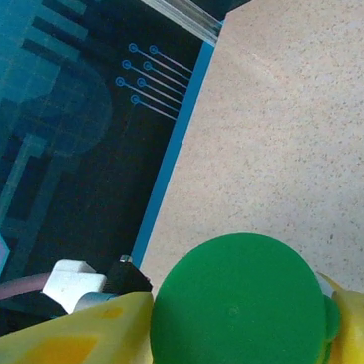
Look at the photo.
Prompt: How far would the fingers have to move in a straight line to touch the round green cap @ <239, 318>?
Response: Around 1.3 cm to the round green cap @ <239, 318>.

